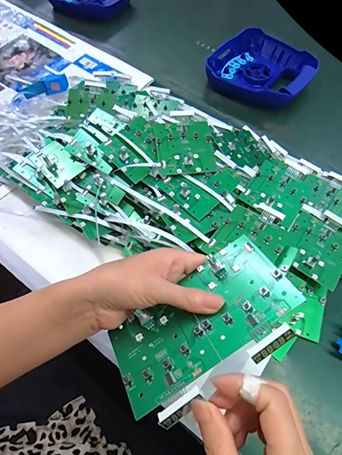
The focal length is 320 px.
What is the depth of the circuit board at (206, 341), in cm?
25.2
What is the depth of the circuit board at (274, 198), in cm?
42.7
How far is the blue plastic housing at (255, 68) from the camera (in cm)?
60.6
